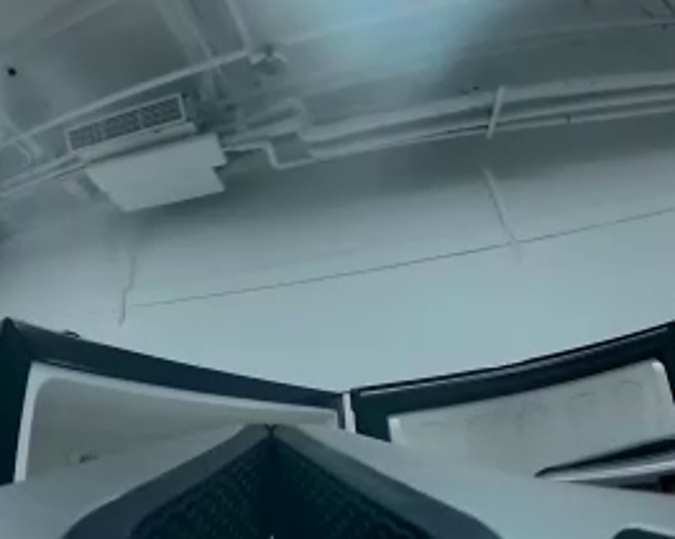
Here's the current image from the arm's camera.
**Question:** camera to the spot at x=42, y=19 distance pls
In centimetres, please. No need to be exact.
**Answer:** 172cm.

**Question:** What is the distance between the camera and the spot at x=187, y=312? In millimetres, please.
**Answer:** 2572mm.

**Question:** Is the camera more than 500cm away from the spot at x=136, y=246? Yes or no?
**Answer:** No.

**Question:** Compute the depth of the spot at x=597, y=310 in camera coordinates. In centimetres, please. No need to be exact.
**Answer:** 217cm.

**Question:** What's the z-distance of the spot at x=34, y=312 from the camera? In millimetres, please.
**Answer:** 2760mm.

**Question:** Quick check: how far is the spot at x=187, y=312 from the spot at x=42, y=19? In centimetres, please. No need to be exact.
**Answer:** 225cm.

